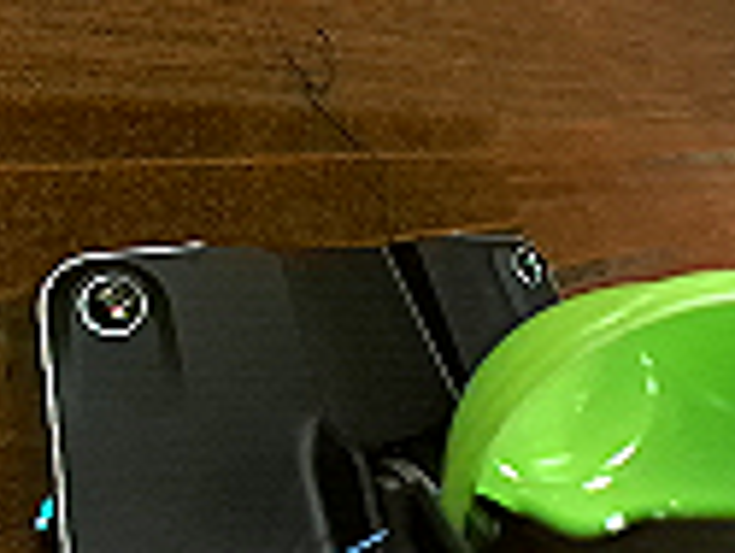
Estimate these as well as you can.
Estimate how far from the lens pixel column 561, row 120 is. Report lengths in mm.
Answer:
~1503 mm
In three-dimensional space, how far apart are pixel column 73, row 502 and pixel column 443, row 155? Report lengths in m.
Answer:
~0.989 m
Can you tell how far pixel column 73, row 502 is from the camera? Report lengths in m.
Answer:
~0.396 m
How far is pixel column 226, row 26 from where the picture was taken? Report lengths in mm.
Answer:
~982 mm
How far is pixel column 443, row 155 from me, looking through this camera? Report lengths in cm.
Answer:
~119.0 cm
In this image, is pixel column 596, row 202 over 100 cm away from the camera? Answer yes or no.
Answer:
yes
